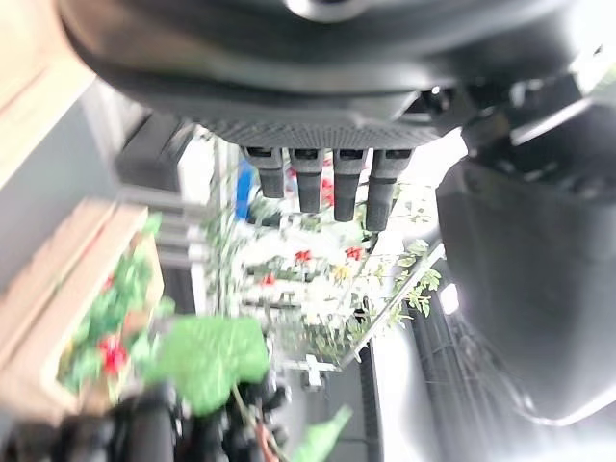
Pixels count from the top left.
The range from the camera to the spot at pixel (518,254) is 6cm.
Between the spot at pixel (360,147) and the spot at pixel (348,183), the nearer to the camera turns out to be the spot at pixel (360,147).
Measured from the camera, the closer of the spot at pixel (530,120) and the spot at pixel (57,30) is the spot at pixel (530,120).
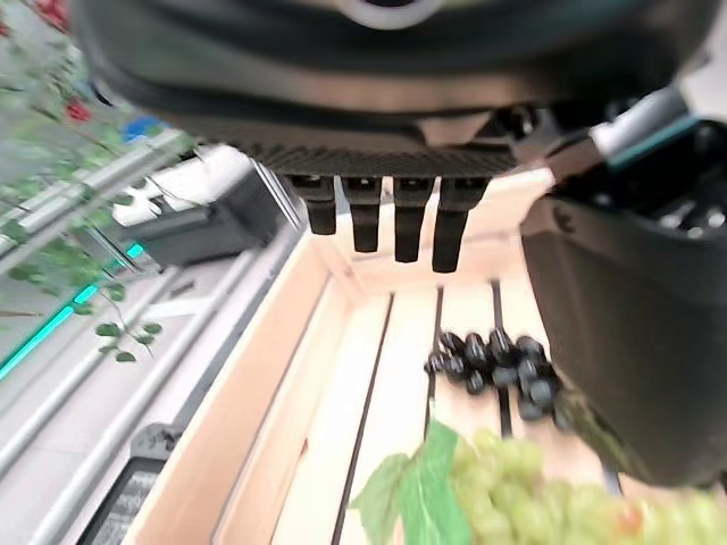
The range from the camera to the spot at pixel (110,38) is 5cm.
Between the spot at pixel (598,375) and the spot at pixel (483,394), the nearer to the camera turns out to be the spot at pixel (598,375).
Measured from the camera, the closer of the spot at pixel (268,427) and the spot at pixel (548,452) is the spot at pixel (548,452).
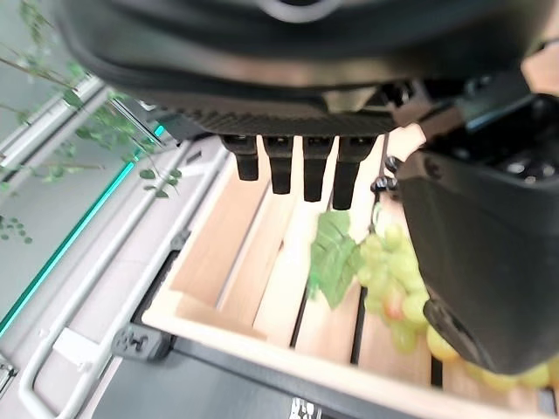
The range from the camera to the spot at pixel (503,315) is 7cm.
Between the spot at pixel (232,216) and the spot at pixel (314,110), the nearer to the camera turns out to be the spot at pixel (314,110).
Measured from the camera, the closer of the spot at pixel (250,319) and the spot at pixel (417,312) is the spot at pixel (417,312).
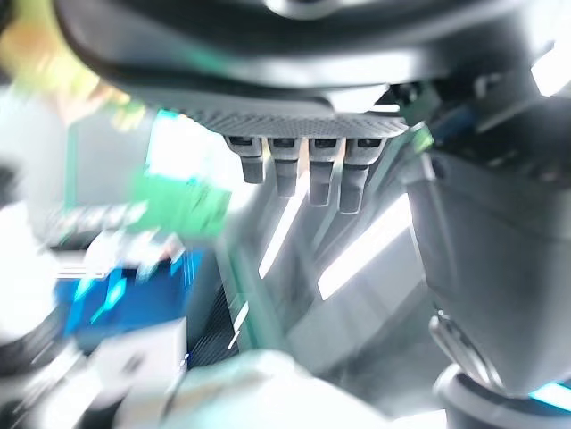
The range from the camera to the spot at pixel (262,411) is 21cm.
Between the spot at pixel (16,329) and the spot at pixel (554,43), the nearer to the camera turns out to be the spot at pixel (554,43).
Measured from the camera, the closer of the spot at pixel (33,410) and the spot at pixel (279,168) is the spot at pixel (279,168).
